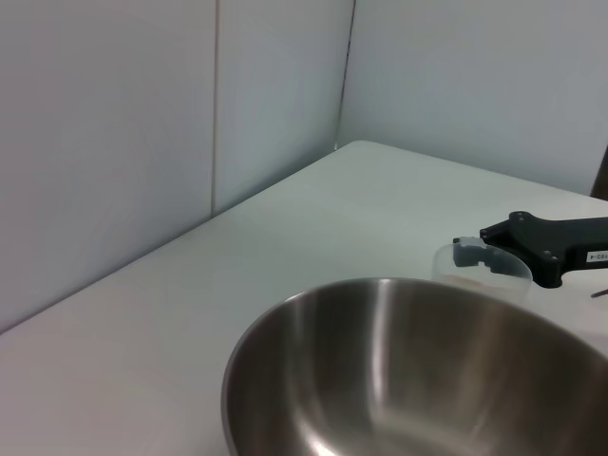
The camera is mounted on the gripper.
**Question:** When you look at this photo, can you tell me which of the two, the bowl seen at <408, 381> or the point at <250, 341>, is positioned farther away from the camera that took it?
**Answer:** It's the bowl seen at <408, 381>.

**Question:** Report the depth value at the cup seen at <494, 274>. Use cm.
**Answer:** It's about 45.4 centimeters away.

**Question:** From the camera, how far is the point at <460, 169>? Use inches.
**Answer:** Roughly 32.7 inches from the viewpoint.

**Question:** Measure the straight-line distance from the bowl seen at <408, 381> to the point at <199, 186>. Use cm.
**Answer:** approx 32.0 centimeters

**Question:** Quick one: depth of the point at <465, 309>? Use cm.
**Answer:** It's roughly 37.6 centimeters from the lens.

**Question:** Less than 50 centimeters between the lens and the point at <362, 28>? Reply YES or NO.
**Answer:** NO

